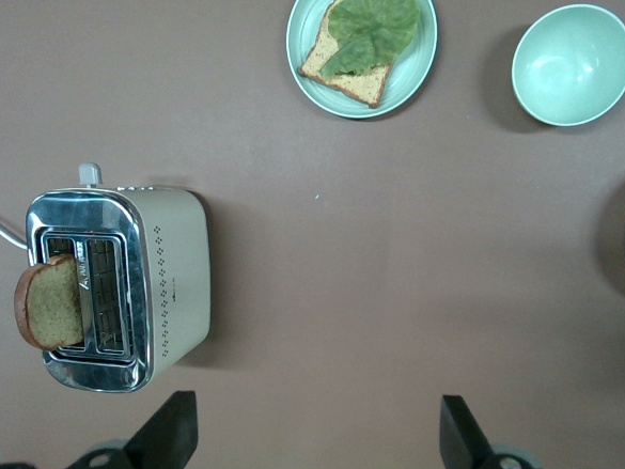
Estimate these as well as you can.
State the distance between the gripper fingertips and the toaster at (136, 240). 384 mm
